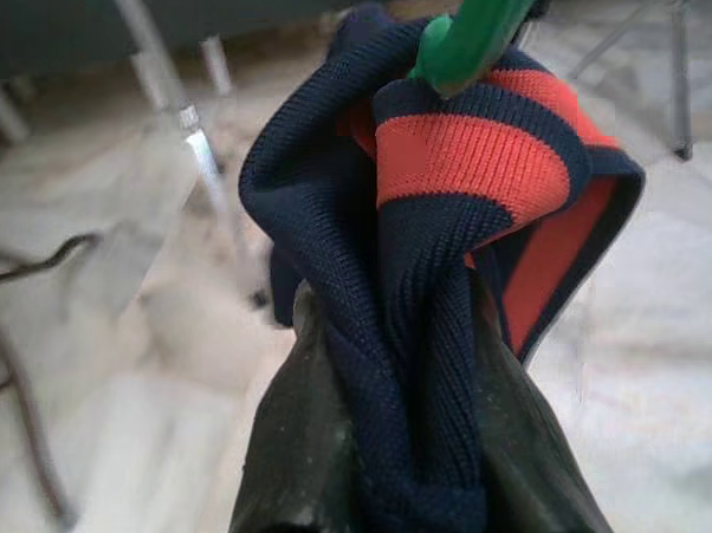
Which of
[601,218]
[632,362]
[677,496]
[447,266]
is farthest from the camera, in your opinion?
[632,362]

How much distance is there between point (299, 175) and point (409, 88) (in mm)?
23

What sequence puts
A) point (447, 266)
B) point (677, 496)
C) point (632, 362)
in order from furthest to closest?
point (632, 362) > point (677, 496) > point (447, 266)

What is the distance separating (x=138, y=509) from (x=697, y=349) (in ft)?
3.100

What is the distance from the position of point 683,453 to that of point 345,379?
86.7 cm

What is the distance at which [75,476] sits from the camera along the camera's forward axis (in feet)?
2.383

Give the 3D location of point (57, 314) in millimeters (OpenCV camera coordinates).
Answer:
(-569, 93, 890)

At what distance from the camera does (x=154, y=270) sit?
945 mm

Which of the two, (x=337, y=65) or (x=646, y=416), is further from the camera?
(x=646, y=416)

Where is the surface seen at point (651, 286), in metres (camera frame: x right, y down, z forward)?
(0.552, 0.038, 0.889)

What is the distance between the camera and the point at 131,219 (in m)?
1.035

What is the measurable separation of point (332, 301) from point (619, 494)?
0.797 m

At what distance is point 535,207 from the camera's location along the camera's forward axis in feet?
0.213

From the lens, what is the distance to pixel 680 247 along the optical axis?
936 mm

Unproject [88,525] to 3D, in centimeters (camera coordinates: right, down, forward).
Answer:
(-39.4, 38.1, 68.4)

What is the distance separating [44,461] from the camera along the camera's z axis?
0.742 meters

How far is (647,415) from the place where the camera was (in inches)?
29.74

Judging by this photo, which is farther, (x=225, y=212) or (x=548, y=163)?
(x=225, y=212)

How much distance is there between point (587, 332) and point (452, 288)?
34.60 inches

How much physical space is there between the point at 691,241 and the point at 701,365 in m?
0.273

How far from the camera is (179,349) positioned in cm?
84.1

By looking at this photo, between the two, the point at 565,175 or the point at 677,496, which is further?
the point at 677,496

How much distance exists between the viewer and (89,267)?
0.954 meters
